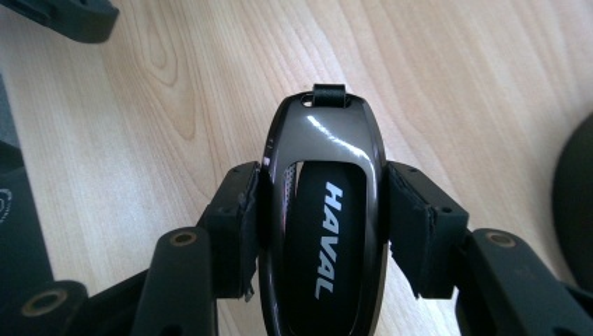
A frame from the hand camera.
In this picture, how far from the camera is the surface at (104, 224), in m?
0.174
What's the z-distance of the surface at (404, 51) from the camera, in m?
0.184
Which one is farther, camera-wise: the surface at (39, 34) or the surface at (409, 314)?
surface at (39, 34)
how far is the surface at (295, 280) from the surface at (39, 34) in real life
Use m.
0.230
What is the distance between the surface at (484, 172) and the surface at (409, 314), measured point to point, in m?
0.089
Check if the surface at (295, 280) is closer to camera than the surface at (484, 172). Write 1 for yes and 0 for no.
1
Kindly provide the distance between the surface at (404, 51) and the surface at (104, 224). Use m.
0.205
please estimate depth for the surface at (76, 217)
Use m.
0.175
